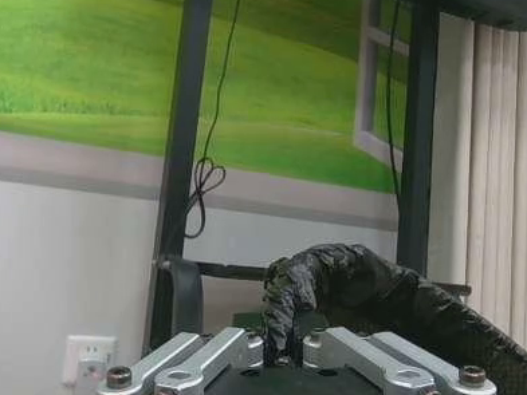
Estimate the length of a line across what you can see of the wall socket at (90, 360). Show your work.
True size ≈ 7.8 cm
Edges: (65, 359), (111, 361)
Size in the image = √((111 - 65)² + (361 - 359)²) = 46 px
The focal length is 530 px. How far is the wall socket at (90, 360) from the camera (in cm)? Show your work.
Distance from the camera = focal length · true size / size in the image = 530 · 7.8 / 46 = 89.9 cm
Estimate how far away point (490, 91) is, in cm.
116.4
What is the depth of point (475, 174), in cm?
113.7
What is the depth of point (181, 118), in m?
0.883
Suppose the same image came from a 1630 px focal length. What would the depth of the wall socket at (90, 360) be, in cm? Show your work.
Distance from the camera = focal length · true size / size in the image = 1630 · 7.8 / 46 = 276.4 cm
